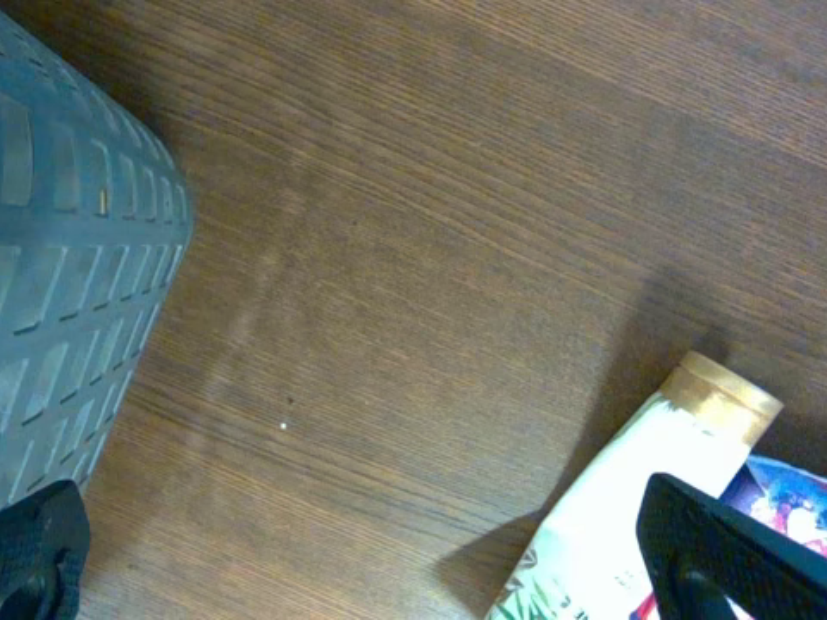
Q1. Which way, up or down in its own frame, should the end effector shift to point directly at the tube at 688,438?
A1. It's down in the gripper's frame.

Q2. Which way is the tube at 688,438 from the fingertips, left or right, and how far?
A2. Probably 15.6 centimeters to the right.

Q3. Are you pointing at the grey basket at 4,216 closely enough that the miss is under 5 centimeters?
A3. no

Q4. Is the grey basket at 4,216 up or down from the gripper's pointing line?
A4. Shift up.

